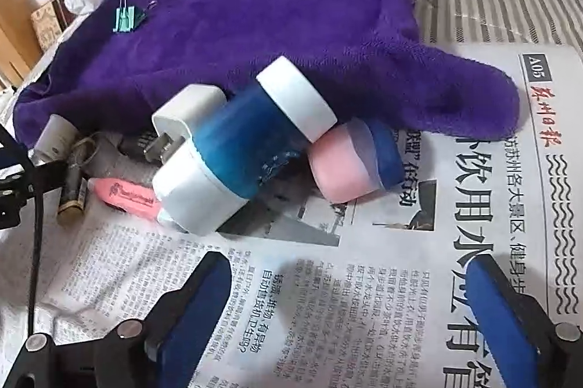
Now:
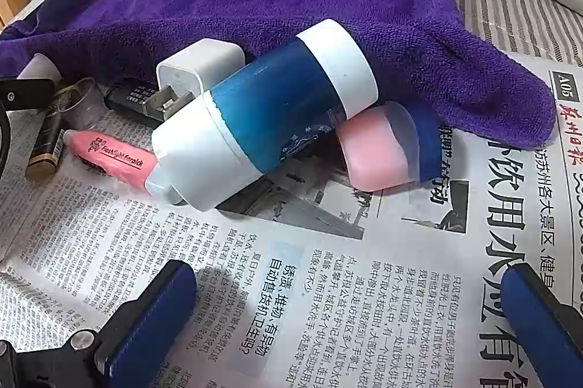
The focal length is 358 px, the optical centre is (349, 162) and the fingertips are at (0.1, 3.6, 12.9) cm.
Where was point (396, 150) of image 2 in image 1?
[357, 164]
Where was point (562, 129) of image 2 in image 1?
[534, 110]
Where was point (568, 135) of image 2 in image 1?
[540, 116]
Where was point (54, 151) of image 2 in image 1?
[79, 197]
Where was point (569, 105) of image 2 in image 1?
[541, 85]
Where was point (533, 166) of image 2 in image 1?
[502, 155]
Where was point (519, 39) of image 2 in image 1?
[492, 26]
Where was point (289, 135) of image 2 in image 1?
[260, 165]
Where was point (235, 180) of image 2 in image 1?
[224, 208]
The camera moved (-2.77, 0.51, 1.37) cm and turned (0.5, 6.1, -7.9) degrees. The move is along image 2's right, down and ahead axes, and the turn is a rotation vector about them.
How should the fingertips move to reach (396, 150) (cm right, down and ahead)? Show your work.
In image 1: (357, 164)
Lens distortion: small
Corrected for the turn = (357, 164) rotated by (-0.5, -6.1, 7.9) degrees = (318, 166)
Disparity in x = 318 - 396 = -78 px
Pixels from centre = 318 - 349 = -31 px
Depth = (focal length * move right - pixels from centre * move ahead) / disparity = (358 * (-2.77) - (-31) * 1.37) / (-78) = (-991.66 - (-42.47)) / (-78) = -949.19 / (-78) = 12.2 cm
Right of the camera = (x - centre x) * depth / focal length = (396 - 349) * 12.2 / 358 = 1.6 cm
Down from the camera = (y - centre y) * depth / focal length = (150 - 162) * 12.2 / 358 = -0.4 cm
Offset = (right, down, depth) - fingertips = (1.6, -0.4, 12.2) - (0.1, 3.6, 12.9) = (1.5, -4.0, -0.7) cm
Would closing now pinch that exact spot? no
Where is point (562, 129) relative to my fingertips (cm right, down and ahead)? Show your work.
In image 1: (534, 110)
Lens distortion: too large to triangulate
Depth by eye ~ 14.6 cm
Right of the camera ~ 10.0 cm
Down from the camera ~ -1.6 cm
Offset = (right, down, depth) - fingertips = (10.0, -1.6, 14.6) - (0.1, 3.6, 12.9) = (9.9, -5.2, 1.7) cm
Would closing now pinch that exact spot? no
